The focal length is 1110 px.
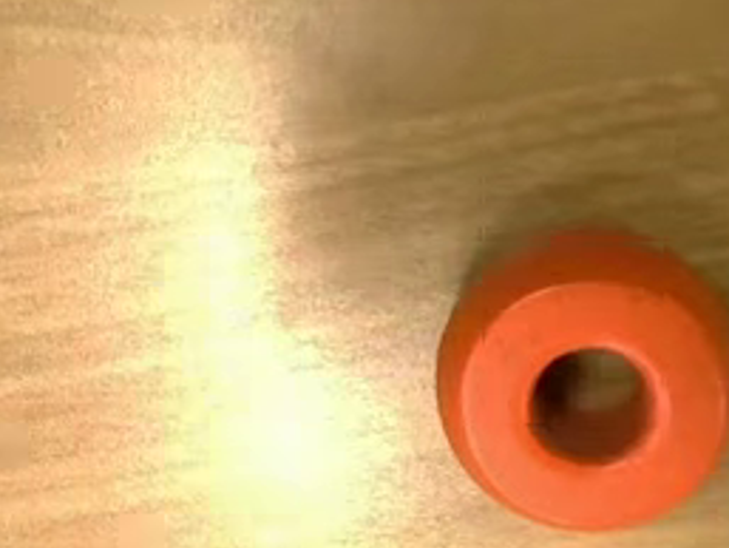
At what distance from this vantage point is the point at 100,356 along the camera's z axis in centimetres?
18.1

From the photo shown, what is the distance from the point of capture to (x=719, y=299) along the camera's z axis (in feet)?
0.539

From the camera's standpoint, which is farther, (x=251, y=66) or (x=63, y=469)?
(x=63, y=469)

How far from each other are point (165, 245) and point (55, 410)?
34 millimetres

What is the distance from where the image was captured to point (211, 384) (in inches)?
7.09

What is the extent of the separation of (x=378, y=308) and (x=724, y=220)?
0.178 ft

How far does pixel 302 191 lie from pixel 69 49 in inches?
1.58

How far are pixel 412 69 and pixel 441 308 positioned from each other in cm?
3.7

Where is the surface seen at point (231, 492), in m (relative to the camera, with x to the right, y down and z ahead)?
(-0.021, 0.035, 0.185)

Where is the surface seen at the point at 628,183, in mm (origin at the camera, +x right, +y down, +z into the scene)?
(39, -13, 161)

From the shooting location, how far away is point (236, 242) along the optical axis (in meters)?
0.173

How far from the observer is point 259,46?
164mm

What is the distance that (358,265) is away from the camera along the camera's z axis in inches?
6.74

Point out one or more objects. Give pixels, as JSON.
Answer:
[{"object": "orange ring", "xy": [588, 381]}]

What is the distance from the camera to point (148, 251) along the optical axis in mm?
175

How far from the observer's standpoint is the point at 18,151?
17.4cm

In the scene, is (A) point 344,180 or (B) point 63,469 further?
(B) point 63,469

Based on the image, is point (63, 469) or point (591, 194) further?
point (63, 469)
